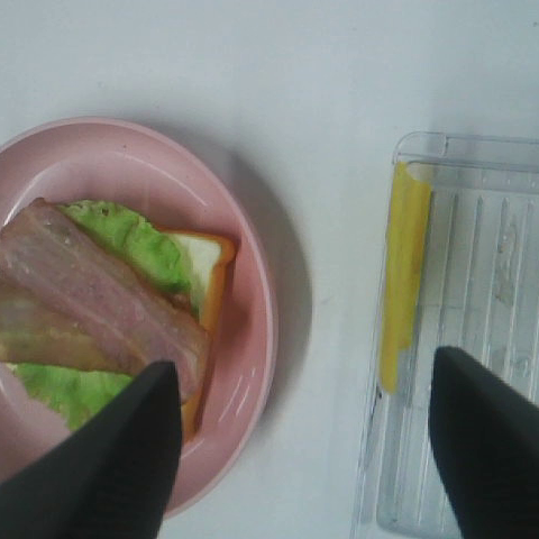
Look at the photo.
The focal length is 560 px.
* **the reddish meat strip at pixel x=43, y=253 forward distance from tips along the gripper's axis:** 17.1 centimetres
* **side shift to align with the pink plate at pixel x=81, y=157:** left 11.2 centimetres
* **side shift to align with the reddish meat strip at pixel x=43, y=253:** left 12.5 centimetres
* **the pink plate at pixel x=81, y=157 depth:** 30.9 centimetres
